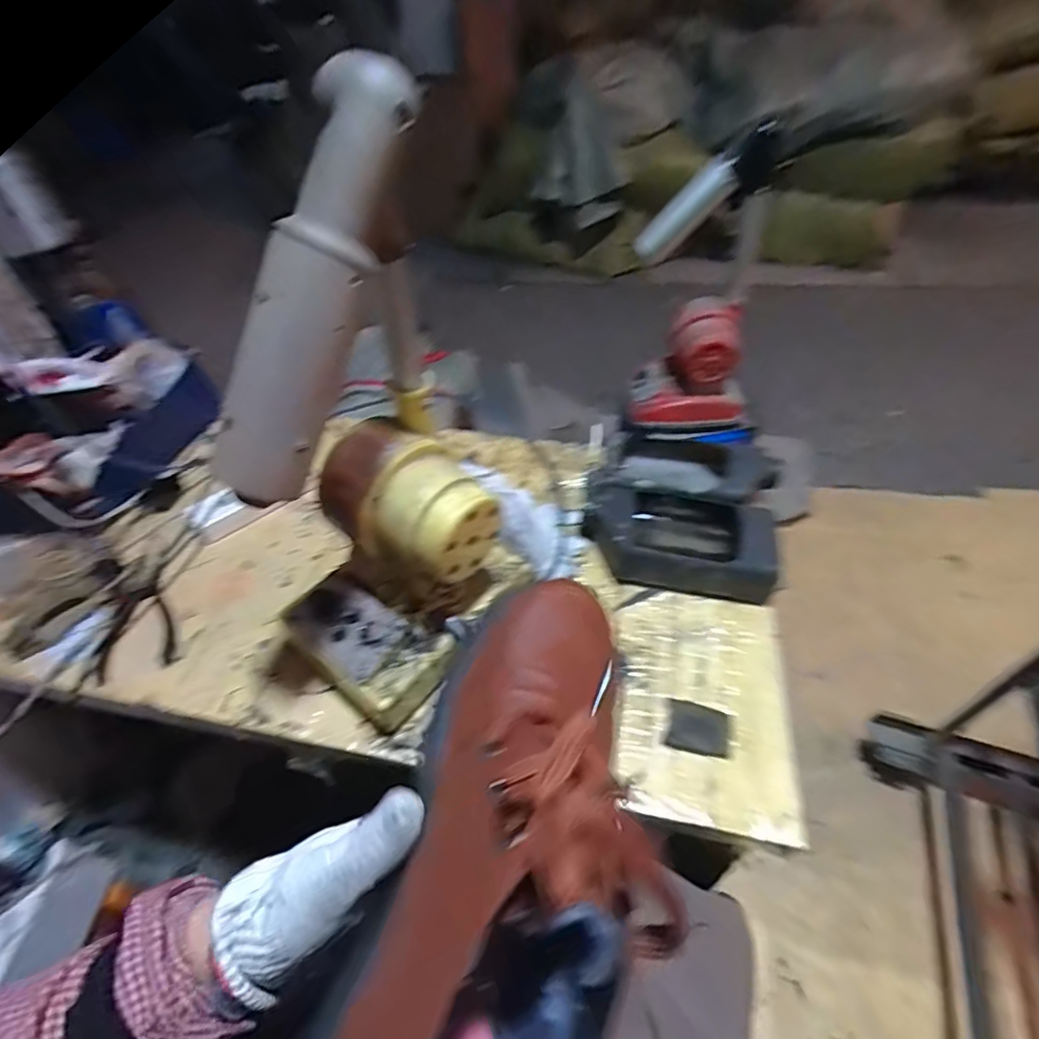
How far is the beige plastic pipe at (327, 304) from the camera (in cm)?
34.9
